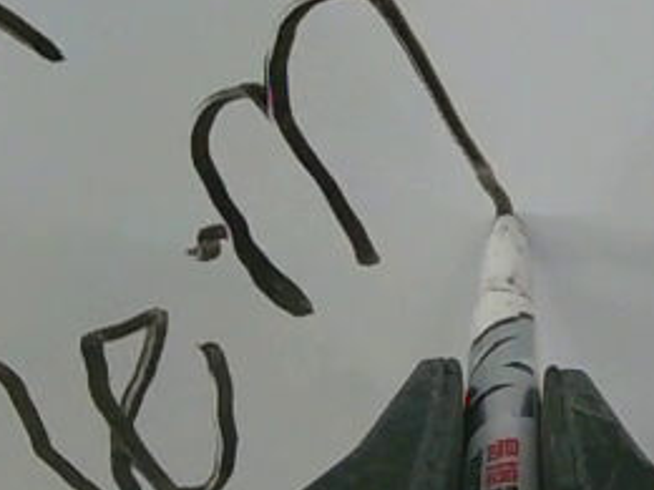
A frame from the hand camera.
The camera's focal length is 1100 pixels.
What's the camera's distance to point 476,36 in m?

0.175

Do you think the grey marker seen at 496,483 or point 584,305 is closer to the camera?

grey marker seen at 496,483

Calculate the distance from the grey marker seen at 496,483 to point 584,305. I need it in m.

0.089

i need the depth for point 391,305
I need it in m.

0.190

